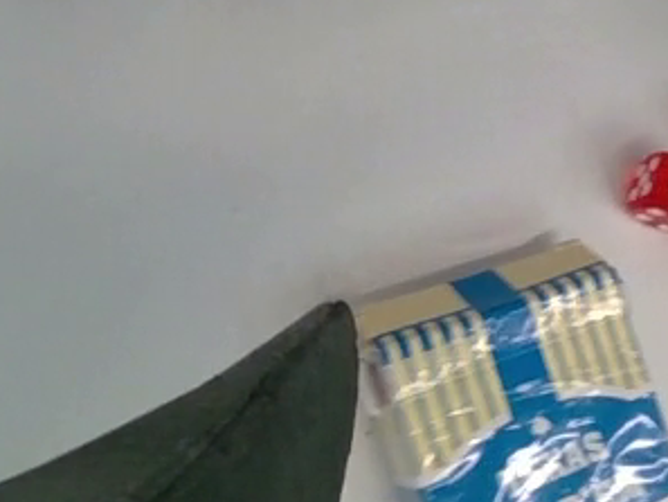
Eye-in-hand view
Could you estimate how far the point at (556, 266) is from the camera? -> roughly 24.0 cm
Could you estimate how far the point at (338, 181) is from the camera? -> roughly 24.9 cm
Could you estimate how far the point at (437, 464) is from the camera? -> roughly 22.0 cm
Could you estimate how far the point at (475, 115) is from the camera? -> roughly 25.9 cm
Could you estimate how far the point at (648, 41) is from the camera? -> roughly 27.4 cm
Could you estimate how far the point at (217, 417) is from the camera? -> roughly 10.4 cm
